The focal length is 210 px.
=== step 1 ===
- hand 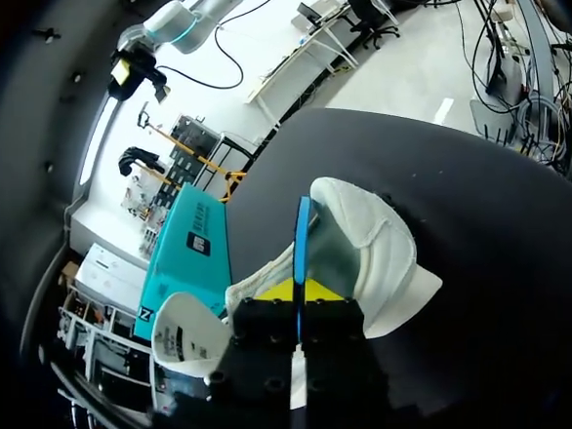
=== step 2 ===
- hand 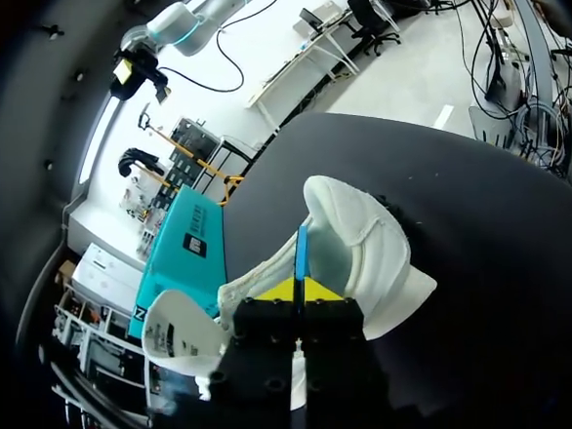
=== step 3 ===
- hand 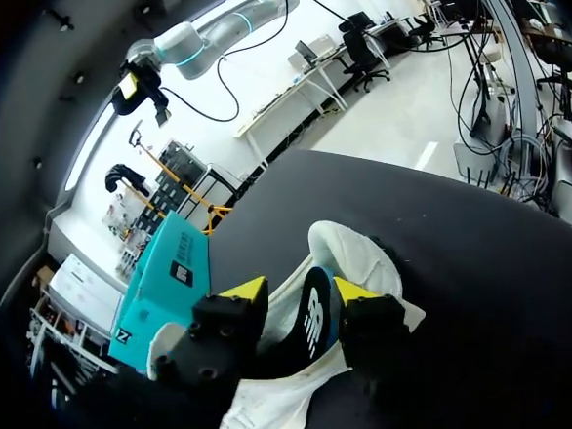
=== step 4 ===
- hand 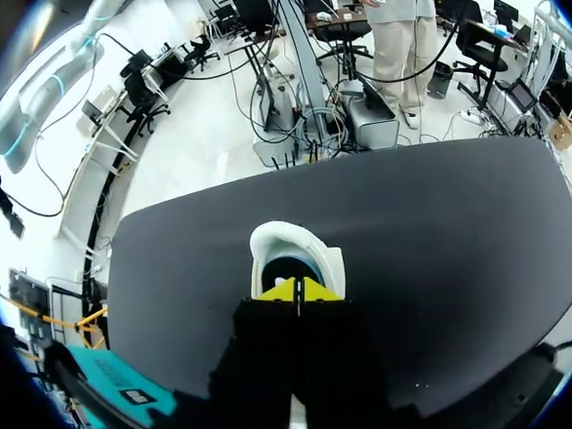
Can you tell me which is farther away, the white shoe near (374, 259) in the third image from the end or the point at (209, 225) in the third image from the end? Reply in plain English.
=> The point at (209, 225) in the third image from the end, I'd say.
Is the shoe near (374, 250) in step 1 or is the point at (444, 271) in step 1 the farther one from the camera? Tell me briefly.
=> The point at (444, 271) in step 1.
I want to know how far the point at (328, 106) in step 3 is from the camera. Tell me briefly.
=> Approximately 3124 millimetres.
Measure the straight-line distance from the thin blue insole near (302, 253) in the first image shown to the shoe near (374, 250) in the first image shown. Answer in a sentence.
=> The distance is about 39 millimetres.
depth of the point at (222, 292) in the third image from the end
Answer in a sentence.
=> It's roughly 142 millimetres from the lens.
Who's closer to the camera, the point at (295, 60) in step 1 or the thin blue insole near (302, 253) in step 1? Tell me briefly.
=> Looks like the thin blue insole near (302, 253) in step 1.
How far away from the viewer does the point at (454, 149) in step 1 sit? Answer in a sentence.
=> I'd say 153 millimetres.
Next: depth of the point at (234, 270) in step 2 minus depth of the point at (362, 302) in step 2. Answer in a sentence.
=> The point at (234, 270) in step 2 is 285 millimetres farther back.
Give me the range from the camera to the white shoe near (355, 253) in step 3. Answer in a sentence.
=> I'd say 107 millimetres.
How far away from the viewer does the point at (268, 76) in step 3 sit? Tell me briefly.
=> 2678 millimetres from the camera.
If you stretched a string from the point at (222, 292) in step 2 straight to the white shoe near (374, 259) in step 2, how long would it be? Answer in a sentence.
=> It's about 109 millimetres.
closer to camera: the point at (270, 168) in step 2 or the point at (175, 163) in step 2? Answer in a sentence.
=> It looks like the point at (270, 168) in step 2 is nearer.
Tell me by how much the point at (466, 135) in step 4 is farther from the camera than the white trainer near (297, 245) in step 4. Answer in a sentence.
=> The gap is 791 millimetres.
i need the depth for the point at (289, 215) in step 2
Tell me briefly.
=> 335 millimetres.
